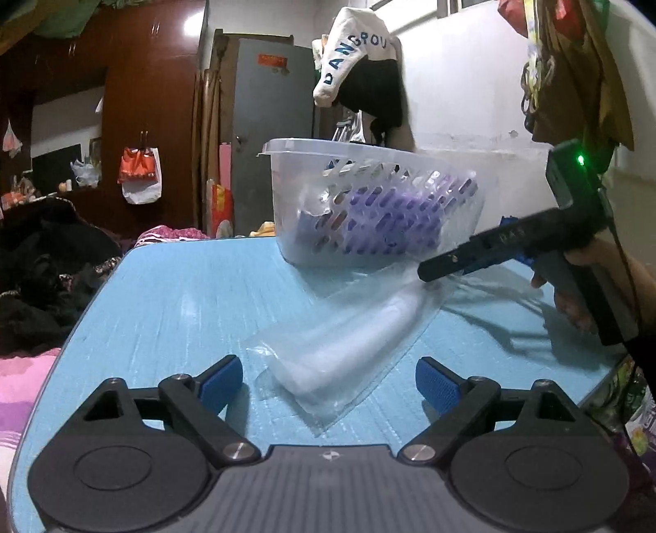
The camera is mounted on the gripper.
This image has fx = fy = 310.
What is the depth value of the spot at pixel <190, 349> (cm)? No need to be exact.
18 cm
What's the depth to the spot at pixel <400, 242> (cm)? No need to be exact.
34 cm
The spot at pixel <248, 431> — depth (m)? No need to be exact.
0.13 m
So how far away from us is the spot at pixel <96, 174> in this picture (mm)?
1843 mm
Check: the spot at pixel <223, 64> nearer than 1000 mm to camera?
no
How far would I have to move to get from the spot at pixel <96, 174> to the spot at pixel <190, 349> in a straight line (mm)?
2663 mm
